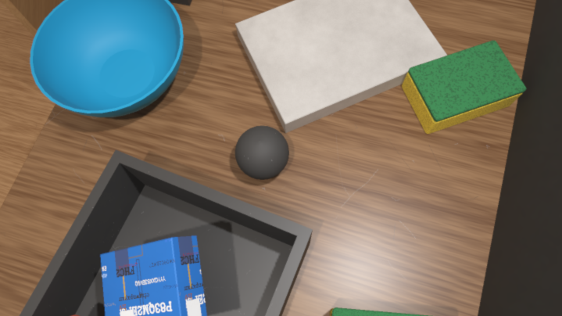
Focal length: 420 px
Question: Depth reading at the ball at pixel (262,152)? Reply in plain English.
Answer: 41.4 cm, roughly.

Question: How far does the camera sit from the bowl at pixel (108,50)? Reply in plain English.
Answer: Approximately 52.2 cm.

Question: Answer this for the image: pixel (444,104) closer to the camera than pixel (22,5)?
Answer: yep

Question: For this photo, is the box at pixel (336,47) or pixel (264,286) closer to the camera? Reply in plain English.
Answer: Pixel (264,286) is the nearer one.

Question: The sponge at pixel (462,86) vs pixel (354,312): is the first one nearer the camera?
Answer: nope

Question: Distance, the ball at pixel (262,152) to the sponge at pixel (462,86)? Reply in plain English.
Answer: 22.4 cm or so.

Question: closer to camera: pixel (88,75) or pixel (288,235)? Reply in plain English.
Answer: Pixel (288,235) is the nearer one.

Question: is pixel (521,217) further away than 60 cm from cam
Answer: nope

